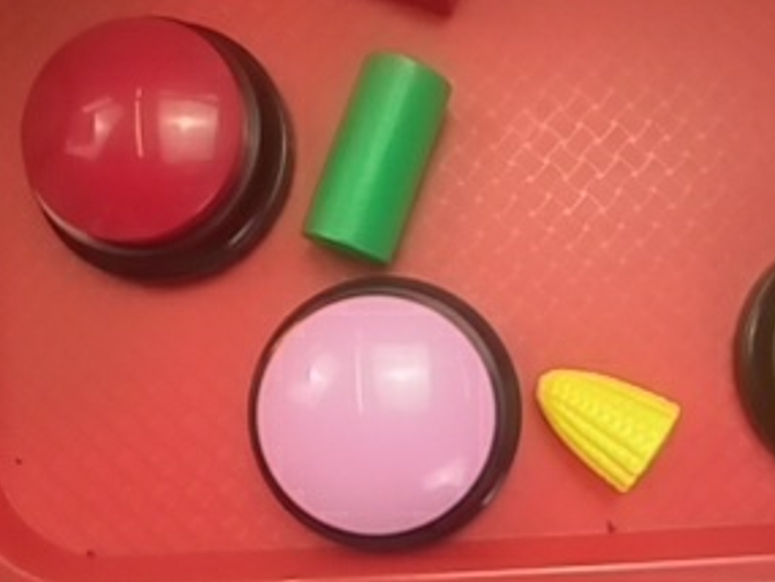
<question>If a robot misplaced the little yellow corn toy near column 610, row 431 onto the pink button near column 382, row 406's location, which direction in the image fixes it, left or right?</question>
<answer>Right.</answer>
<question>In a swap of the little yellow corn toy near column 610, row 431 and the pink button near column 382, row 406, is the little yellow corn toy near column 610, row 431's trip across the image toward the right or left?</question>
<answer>Left.</answer>
